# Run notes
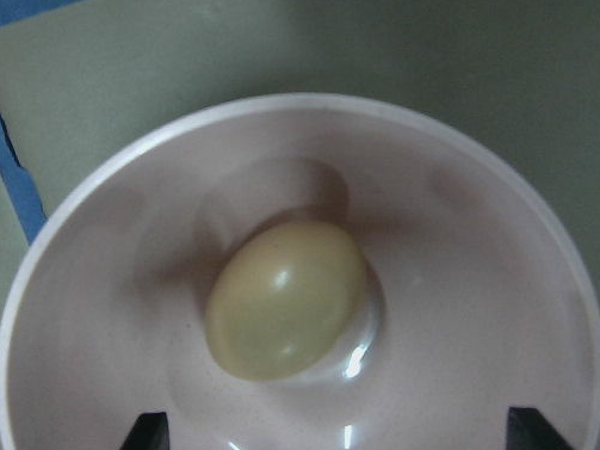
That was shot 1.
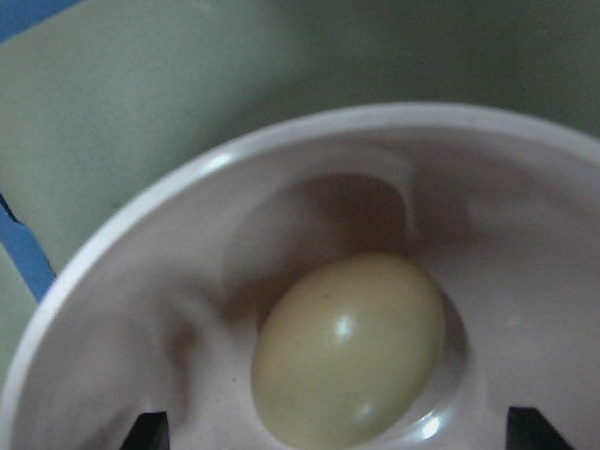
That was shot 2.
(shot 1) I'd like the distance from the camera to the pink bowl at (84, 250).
~14.3 cm
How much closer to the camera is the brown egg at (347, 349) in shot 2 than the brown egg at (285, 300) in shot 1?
3.2 cm
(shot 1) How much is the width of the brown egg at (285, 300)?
~5.6 cm
